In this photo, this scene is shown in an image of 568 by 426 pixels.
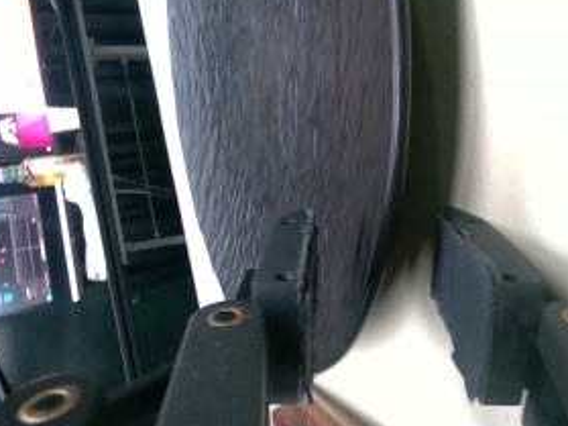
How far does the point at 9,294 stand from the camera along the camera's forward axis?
146.8 centimetres

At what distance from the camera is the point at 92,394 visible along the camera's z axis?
0.191ft

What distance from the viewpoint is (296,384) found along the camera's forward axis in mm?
79

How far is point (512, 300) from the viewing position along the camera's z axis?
0.220ft

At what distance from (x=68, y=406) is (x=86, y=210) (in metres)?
1.272

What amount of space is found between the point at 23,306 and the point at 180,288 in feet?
1.565

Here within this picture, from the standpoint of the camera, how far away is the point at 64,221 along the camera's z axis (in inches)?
60.98

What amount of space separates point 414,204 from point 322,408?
13.1 cm

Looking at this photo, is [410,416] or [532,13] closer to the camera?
[532,13]

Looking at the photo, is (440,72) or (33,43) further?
(33,43)

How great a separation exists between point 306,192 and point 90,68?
139.5cm

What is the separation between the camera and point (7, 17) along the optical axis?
170.7cm

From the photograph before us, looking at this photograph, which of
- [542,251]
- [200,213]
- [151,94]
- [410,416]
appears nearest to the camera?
[542,251]

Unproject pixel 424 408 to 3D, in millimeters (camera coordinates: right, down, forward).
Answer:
(44, 62, 134)

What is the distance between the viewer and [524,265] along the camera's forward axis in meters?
0.073

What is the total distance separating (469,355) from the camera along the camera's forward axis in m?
0.077

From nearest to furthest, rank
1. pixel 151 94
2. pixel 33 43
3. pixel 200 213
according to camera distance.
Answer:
pixel 200 213, pixel 33 43, pixel 151 94

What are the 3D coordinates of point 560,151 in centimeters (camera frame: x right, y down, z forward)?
(5.4, -1.2, 8.0)

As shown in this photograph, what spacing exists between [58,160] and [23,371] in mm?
640

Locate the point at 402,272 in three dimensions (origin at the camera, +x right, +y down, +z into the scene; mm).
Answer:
(35, 17, 125)

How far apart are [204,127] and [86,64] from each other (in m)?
1.289

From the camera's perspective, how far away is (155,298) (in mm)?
1425

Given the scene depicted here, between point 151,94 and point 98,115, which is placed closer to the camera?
point 98,115
